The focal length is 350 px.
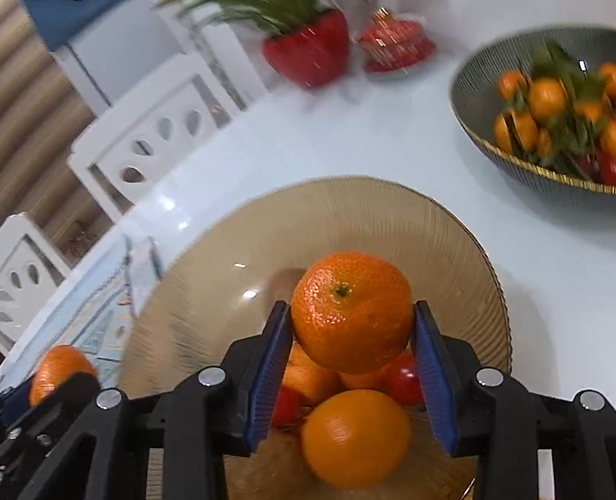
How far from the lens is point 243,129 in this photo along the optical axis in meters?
0.60

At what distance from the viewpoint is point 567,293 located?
0.19 metres

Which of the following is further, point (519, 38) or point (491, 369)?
point (519, 38)

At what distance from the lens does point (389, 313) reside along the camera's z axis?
0.11 m

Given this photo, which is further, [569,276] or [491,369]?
[569,276]

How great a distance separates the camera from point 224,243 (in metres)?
0.29

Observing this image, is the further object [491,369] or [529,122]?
[529,122]

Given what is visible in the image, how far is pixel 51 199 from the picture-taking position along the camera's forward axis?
1.53m

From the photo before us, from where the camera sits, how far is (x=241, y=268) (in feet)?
0.97

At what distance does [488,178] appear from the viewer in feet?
0.92

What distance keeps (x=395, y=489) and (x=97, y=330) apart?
39.5cm

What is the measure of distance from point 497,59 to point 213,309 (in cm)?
36.0

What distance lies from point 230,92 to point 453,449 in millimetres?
948

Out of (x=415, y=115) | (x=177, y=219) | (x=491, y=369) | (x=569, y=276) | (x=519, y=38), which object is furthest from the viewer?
(x=177, y=219)

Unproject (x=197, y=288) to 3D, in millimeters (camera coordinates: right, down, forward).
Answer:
(-94, 33, 289)

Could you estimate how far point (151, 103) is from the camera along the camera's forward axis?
64.8cm

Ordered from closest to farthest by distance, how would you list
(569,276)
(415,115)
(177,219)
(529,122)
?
(569,276) < (529,122) < (415,115) < (177,219)

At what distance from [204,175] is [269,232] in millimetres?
311

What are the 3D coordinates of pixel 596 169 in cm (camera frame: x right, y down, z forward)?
(21.8, -5.9, 19.8)

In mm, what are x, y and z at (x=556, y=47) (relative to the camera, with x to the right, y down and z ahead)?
(180, -148, 180)

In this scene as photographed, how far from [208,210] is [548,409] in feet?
1.48

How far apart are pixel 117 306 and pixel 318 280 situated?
1.243 feet

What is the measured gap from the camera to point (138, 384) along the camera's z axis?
0.24 m
